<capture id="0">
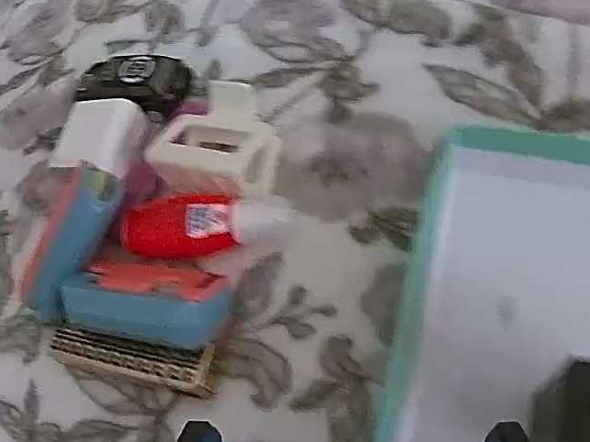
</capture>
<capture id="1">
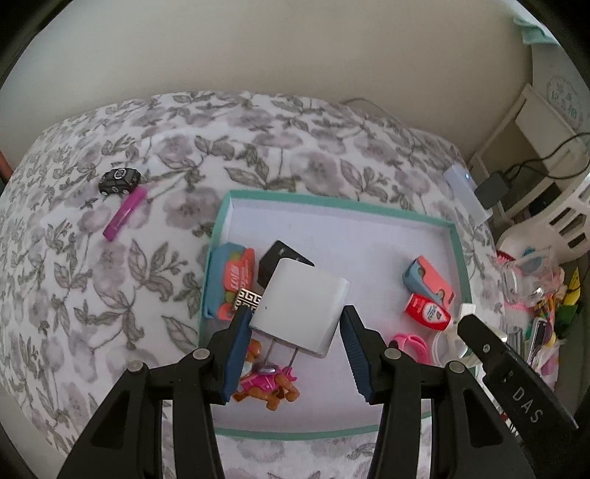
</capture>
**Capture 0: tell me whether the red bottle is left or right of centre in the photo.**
left

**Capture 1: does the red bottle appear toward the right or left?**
right

